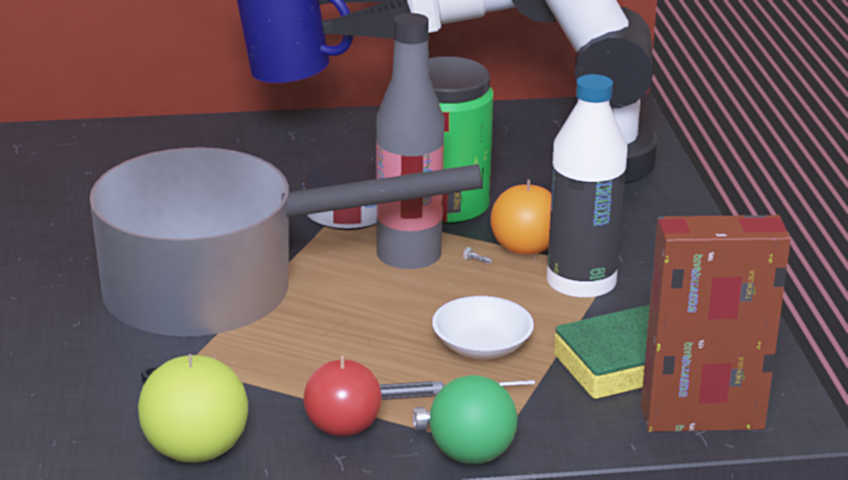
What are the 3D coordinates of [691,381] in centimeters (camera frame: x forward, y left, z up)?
(131.6, -20.6, -10.9)

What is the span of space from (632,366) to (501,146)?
453mm

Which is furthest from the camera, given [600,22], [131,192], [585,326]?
[600,22]

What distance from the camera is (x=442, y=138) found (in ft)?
4.947

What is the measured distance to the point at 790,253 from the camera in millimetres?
3296

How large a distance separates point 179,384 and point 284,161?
0.511m

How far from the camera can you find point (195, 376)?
126.5 cm

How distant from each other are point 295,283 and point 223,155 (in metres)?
0.134

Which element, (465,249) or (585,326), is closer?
(585,326)

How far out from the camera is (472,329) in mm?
1456

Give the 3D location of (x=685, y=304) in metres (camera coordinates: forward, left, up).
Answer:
(1.281, -0.196, -0.048)

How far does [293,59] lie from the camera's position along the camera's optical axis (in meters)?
1.666

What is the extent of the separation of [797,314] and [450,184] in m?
1.784

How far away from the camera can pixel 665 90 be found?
3.944 m

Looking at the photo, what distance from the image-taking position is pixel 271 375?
4.590 feet

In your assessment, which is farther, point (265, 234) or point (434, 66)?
point (434, 66)

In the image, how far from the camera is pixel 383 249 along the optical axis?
5.095ft
